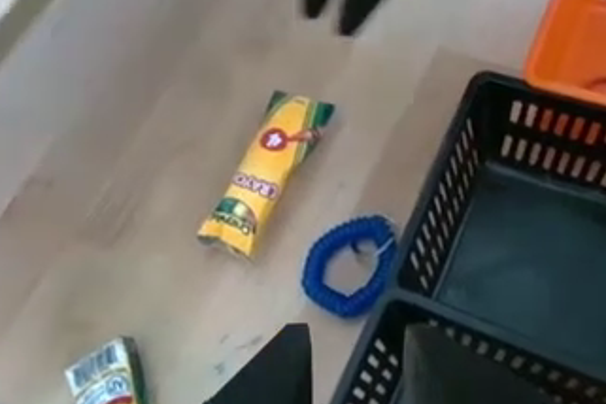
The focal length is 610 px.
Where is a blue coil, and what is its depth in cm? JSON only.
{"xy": [370, 229], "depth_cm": 30.3}
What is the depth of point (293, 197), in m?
0.33
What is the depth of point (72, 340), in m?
0.32
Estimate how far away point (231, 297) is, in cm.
31.0
